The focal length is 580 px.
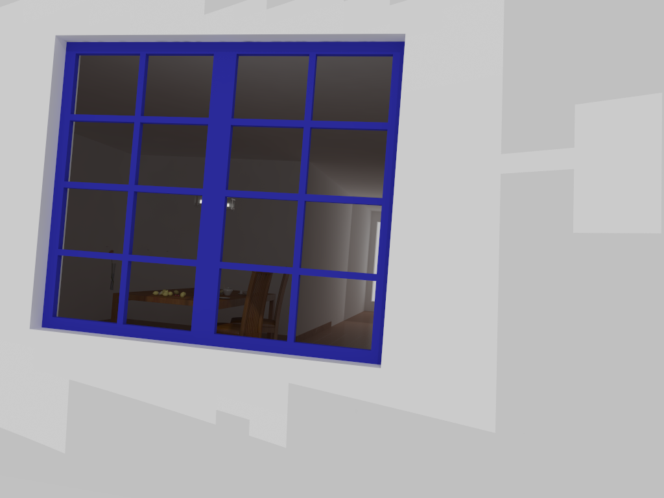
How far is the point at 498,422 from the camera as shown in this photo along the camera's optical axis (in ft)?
7.64

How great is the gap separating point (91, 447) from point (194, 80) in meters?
2.94

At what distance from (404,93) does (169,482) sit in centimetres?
201

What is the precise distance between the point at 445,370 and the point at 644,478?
2.77ft

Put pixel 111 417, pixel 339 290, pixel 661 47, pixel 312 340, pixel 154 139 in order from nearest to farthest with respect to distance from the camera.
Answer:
pixel 661 47
pixel 111 417
pixel 154 139
pixel 312 340
pixel 339 290

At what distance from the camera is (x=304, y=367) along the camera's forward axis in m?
2.50

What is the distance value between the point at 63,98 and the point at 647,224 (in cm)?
273

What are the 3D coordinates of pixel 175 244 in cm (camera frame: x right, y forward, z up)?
(-225, 825, 6)

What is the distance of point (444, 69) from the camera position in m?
2.42

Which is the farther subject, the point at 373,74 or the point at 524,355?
the point at 373,74

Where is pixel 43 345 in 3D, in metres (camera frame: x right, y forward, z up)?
(-1.38, 2.75, -0.46)

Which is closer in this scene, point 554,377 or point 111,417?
point 554,377

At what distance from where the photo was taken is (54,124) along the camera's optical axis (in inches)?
112

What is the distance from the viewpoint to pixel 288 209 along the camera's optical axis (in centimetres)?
794

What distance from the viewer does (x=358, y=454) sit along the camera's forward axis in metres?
2.43

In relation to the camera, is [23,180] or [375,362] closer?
[375,362]

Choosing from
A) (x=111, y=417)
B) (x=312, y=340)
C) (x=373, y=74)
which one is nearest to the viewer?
(x=111, y=417)

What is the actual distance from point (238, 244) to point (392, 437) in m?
5.92

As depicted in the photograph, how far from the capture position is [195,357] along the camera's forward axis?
259cm

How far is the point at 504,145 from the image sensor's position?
237cm

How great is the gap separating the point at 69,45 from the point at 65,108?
32 cm

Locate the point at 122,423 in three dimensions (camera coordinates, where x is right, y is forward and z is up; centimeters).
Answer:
(-97, 265, -81)

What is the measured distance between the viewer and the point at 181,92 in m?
4.93
